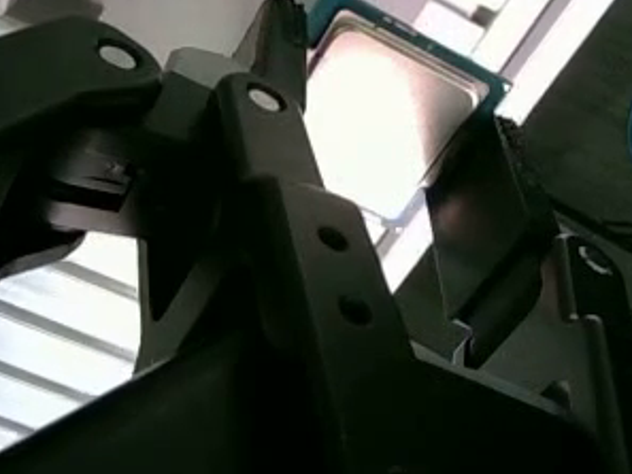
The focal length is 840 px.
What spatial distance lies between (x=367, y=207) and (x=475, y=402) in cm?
7.7

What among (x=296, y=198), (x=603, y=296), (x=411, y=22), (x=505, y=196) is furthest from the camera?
(x=411, y=22)

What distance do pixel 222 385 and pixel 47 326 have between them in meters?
0.374

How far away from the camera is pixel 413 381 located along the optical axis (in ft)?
0.253

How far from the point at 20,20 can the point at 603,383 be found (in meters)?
0.251

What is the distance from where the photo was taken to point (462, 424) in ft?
0.271

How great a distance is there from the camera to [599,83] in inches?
49.50

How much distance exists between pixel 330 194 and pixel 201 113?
0.088 feet

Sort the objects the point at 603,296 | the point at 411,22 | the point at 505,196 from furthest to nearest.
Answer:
the point at 411,22 → the point at 505,196 → the point at 603,296

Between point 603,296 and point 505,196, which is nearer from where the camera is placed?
point 603,296

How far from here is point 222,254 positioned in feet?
0.313

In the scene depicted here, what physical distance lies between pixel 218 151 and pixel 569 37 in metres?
0.263

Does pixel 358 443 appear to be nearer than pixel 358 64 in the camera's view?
Yes

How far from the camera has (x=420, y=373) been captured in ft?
0.258

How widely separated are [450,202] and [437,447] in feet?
0.271

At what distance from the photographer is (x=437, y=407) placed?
7.6cm

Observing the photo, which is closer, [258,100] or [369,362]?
[369,362]

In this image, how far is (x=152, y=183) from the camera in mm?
108

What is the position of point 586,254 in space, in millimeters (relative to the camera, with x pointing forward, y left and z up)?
(120, -39, -2)

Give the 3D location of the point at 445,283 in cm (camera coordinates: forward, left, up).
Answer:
(14.2, -2.2, -0.8)

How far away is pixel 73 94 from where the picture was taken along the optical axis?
3.76 inches

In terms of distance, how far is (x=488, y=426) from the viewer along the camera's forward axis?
8.4 centimetres

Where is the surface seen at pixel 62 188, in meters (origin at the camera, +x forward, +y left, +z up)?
(0.106, 0.032, 0.006)
